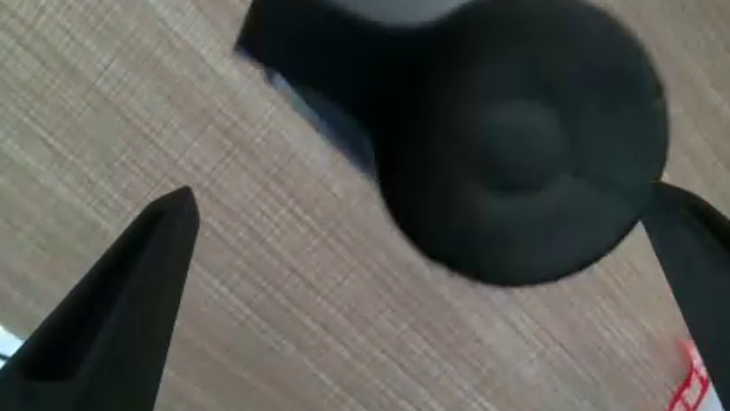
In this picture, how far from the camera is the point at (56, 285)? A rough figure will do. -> 21cm.
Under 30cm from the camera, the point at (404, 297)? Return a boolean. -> True
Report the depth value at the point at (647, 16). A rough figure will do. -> 19cm.
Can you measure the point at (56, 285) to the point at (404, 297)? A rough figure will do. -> 13cm.
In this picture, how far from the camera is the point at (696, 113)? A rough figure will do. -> 20cm.
